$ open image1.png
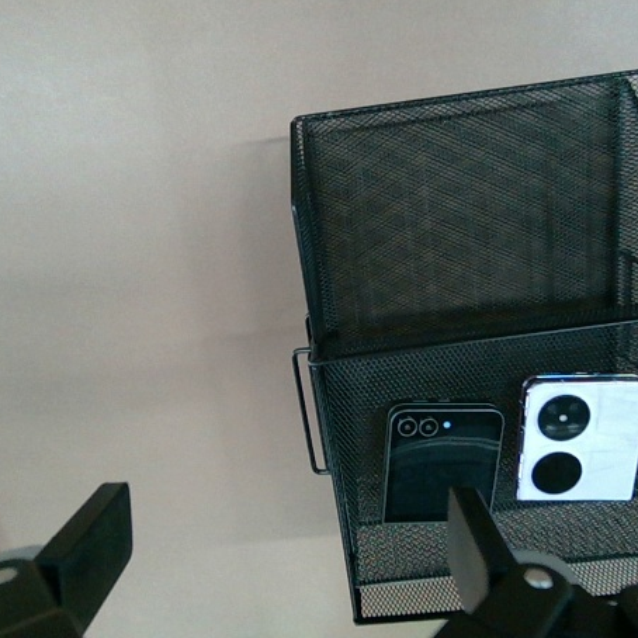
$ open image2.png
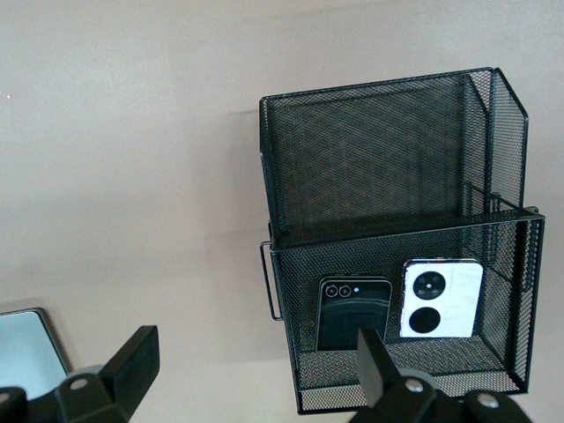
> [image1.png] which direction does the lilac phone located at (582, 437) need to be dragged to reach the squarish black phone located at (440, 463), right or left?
left
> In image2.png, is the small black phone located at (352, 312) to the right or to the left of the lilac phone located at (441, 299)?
left
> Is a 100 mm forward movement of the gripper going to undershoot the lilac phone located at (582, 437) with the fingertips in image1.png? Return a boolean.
true
